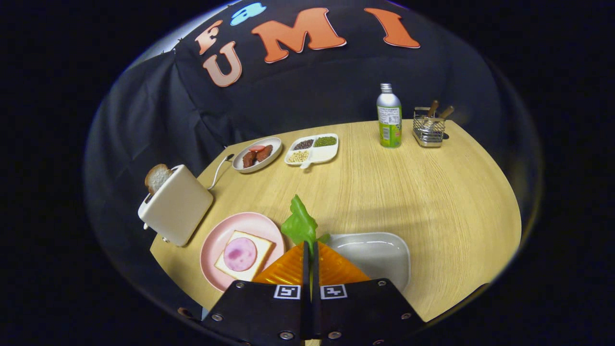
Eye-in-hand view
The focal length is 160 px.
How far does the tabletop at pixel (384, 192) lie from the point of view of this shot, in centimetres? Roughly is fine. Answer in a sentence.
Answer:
The estimated depth of the tabletop at pixel (384, 192) from the camera is 29 centimetres.
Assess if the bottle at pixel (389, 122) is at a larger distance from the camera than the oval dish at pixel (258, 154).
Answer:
no
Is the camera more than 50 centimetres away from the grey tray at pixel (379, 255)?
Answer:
no
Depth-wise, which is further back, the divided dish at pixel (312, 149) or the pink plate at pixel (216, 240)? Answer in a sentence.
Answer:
Between the pink plate at pixel (216, 240) and the divided dish at pixel (312, 149), the one that lies farther from the camera is the divided dish.
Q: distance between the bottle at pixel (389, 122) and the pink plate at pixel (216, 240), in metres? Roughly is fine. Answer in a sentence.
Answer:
The distance separating the bottle at pixel (389, 122) and the pink plate at pixel (216, 240) is roughly 0.50 metres.
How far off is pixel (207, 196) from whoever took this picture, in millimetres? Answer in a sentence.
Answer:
In this image, the depth of pixel (207, 196) is roughly 400 millimetres.
